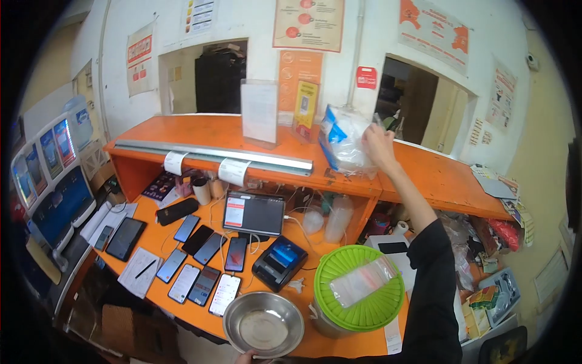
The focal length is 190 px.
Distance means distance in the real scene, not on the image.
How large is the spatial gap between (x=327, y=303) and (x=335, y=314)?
33 millimetres

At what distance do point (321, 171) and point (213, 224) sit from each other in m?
0.599

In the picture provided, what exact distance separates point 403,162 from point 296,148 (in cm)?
43.4

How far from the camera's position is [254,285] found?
58.6 cm

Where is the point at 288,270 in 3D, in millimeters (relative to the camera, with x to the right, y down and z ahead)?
(-26, 291, 582)

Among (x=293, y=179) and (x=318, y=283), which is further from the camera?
(x=293, y=179)

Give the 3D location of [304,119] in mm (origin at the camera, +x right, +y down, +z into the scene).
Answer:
(31, -236, 646)

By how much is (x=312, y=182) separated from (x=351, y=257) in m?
0.234

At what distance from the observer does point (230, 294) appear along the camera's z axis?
538 millimetres

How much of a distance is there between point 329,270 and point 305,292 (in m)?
0.232

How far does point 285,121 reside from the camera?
29.44 inches

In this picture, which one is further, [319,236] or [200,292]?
[319,236]

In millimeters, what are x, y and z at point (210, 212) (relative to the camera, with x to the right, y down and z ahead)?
(-435, 141, 873)

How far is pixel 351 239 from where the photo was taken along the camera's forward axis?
0.659 metres

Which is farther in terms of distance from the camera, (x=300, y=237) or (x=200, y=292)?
(x=300, y=237)

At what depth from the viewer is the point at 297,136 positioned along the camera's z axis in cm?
69.5

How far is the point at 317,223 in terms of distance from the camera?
2.694 ft

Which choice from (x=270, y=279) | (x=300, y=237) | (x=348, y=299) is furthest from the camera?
(x=300, y=237)

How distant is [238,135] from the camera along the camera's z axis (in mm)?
660

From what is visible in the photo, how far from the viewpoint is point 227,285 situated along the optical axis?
564 millimetres

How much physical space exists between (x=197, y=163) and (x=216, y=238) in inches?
15.38

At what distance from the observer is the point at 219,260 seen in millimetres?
649

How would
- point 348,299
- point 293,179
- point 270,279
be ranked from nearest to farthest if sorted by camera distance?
point 348,299
point 293,179
point 270,279
